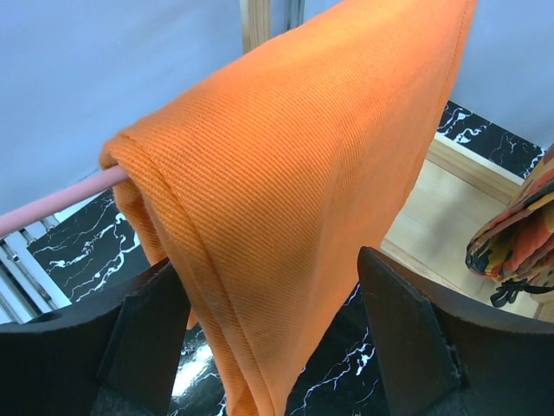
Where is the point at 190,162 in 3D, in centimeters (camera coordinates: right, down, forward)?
(-2.6, -1.4, 9.6)

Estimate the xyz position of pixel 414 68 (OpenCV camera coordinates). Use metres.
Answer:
(0.065, -0.070, 0.164)

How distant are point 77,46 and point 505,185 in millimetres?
645

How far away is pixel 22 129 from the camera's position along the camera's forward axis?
0.46 meters

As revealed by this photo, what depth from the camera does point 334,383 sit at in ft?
1.30

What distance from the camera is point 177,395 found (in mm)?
384

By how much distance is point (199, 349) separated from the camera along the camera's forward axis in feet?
1.34

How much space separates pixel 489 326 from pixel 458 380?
0.01 m

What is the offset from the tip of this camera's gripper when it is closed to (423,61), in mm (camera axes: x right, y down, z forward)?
(74, -95, 20)

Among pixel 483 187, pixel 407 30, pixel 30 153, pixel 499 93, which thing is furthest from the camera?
pixel 499 93

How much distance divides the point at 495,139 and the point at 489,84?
0.10 meters

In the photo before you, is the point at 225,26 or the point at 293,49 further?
the point at 225,26

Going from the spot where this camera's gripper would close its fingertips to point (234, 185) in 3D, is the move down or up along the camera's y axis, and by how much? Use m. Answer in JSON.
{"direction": "up", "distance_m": 0.027}

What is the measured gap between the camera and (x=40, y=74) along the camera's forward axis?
17.38 inches

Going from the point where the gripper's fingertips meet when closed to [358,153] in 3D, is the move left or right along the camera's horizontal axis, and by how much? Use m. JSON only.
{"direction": "right", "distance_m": 0.035}

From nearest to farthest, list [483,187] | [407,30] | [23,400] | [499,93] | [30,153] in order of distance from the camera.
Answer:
[23,400], [407,30], [30,153], [483,187], [499,93]

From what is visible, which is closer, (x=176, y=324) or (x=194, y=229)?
(x=194, y=229)

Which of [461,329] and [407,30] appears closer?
[461,329]

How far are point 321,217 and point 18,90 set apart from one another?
0.49 metres

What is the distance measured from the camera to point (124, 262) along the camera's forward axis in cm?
46.4

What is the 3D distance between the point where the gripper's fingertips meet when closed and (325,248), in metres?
0.03

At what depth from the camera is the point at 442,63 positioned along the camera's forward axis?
0.606 feet

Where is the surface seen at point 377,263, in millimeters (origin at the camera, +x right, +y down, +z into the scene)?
(35, 19, 123)

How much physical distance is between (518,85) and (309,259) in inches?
24.52

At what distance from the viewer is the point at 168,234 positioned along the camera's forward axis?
0.315ft

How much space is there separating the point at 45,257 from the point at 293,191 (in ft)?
1.59

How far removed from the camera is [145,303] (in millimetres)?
95
